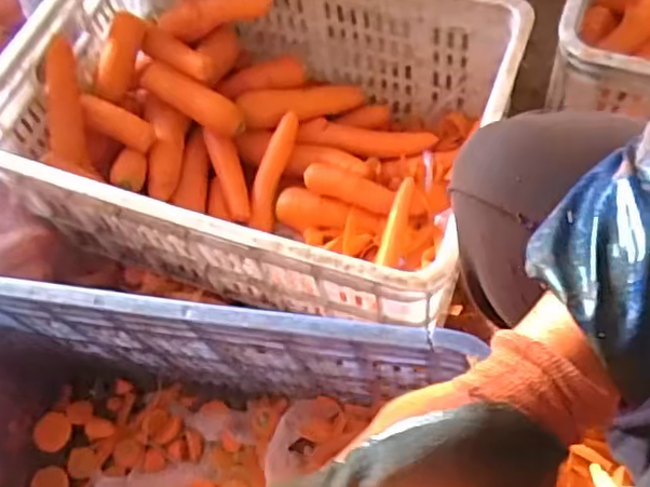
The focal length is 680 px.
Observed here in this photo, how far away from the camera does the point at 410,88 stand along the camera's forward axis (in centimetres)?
91.2

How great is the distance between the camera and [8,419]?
2.553ft

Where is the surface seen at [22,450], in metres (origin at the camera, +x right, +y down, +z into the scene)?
(-0.345, 0.237, 0.801)

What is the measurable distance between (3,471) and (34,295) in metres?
0.294

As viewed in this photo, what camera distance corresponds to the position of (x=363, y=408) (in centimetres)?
74.3

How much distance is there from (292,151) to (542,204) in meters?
0.528

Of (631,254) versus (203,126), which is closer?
(631,254)

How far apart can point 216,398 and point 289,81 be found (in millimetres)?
428

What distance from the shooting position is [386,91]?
3.115 ft

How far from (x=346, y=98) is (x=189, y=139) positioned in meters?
0.218

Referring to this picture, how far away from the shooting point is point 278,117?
0.916m

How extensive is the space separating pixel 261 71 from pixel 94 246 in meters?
0.312

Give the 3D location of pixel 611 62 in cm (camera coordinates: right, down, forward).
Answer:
(29.0, -18.3, 66.8)

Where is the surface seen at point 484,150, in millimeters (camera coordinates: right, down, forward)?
(97, -57, 409)

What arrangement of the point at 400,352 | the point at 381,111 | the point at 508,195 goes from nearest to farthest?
the point at 508,195 → the point at 400,352 → the point at 381,111

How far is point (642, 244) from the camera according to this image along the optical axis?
29.4cm

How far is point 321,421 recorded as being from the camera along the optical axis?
2.432ft

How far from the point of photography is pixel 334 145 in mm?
916

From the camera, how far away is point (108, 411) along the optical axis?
2.694 feet

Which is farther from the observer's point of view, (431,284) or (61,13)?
(61,13)

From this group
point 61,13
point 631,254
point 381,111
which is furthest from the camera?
point 381,111

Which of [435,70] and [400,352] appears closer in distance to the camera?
[400,352]

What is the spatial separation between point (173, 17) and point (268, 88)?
14.6 centimetres
